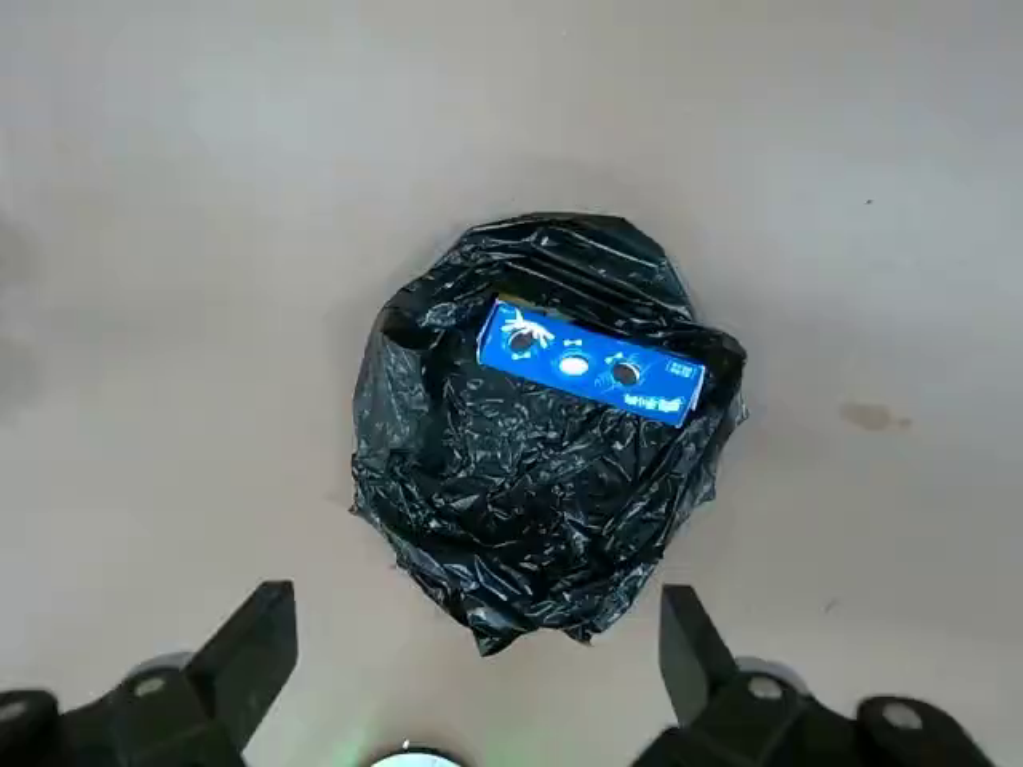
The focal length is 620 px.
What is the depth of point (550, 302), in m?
0.50
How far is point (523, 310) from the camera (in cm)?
47.7
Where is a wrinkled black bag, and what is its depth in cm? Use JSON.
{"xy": [531, 502], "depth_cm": 58.3}
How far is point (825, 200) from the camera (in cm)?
51.5
